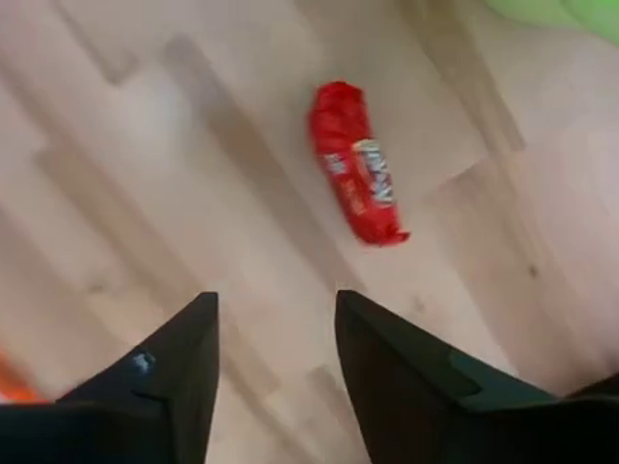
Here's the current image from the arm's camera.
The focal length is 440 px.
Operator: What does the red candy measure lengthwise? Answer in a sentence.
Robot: At its longest, the red candy measures roughly 3.0 in.
